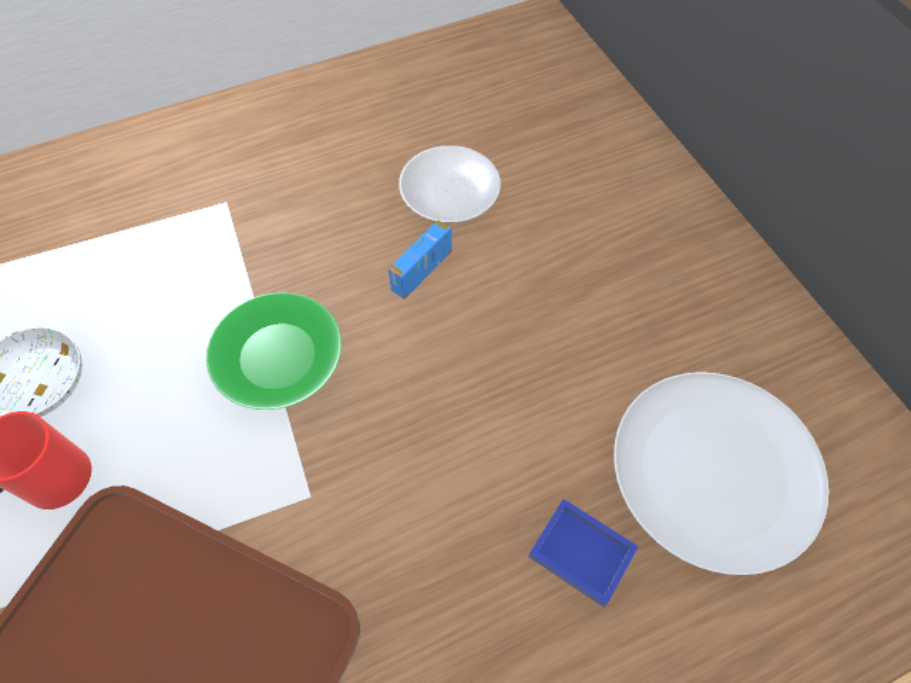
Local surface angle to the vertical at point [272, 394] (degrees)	63 deg
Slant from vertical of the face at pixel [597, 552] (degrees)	90 deg
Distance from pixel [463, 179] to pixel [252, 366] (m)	0.376 meters
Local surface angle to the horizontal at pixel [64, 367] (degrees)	0 deg
